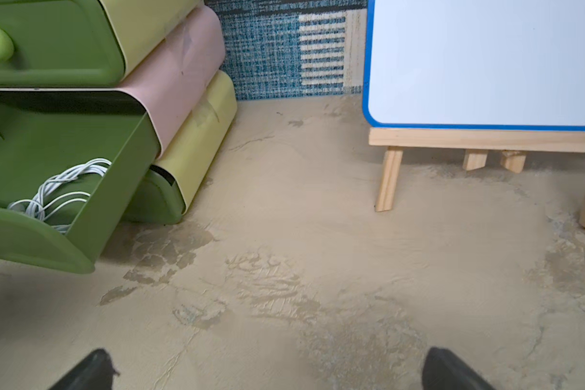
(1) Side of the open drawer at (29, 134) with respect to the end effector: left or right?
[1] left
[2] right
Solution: 1
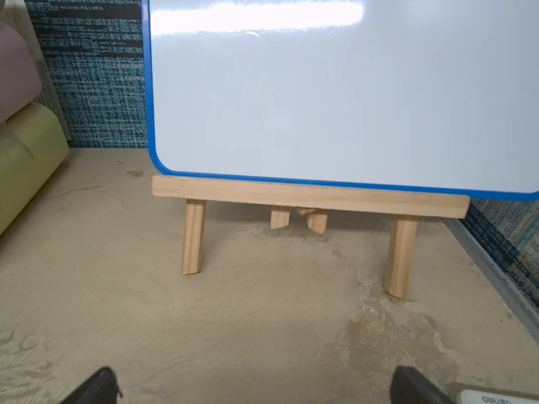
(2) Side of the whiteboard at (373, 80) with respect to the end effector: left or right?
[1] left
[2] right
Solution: 2
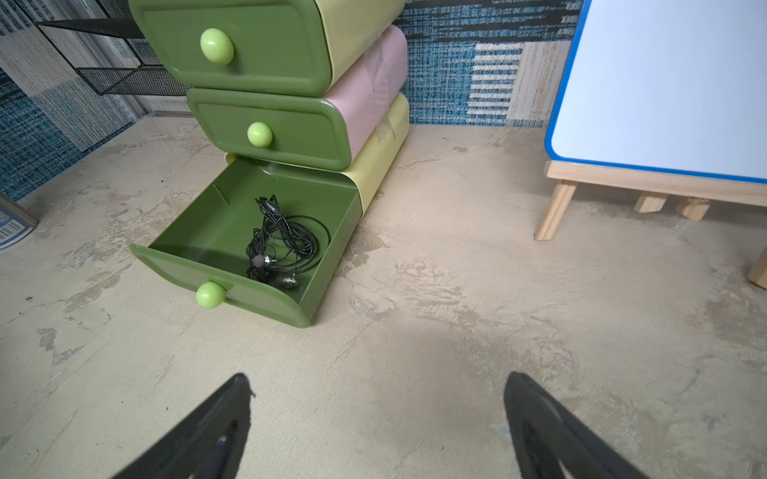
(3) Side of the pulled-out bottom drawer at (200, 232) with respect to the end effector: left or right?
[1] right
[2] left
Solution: 2
